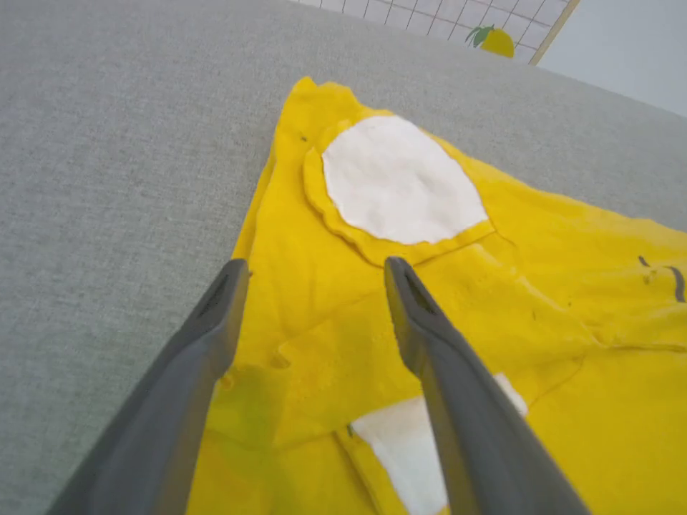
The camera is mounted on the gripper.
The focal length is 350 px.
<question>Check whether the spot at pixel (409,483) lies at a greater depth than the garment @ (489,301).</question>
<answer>no</answer>
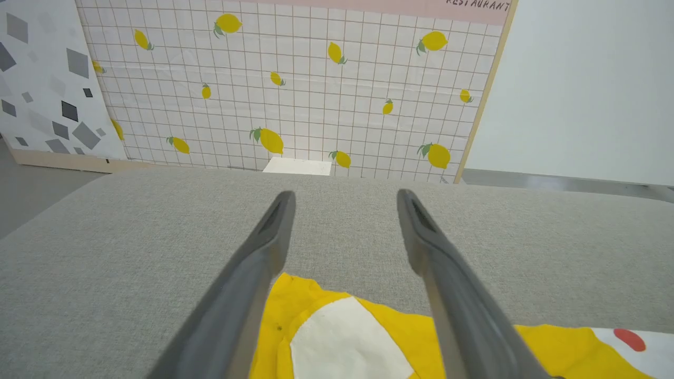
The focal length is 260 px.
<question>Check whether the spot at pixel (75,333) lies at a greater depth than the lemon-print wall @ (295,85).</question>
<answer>no</answer>
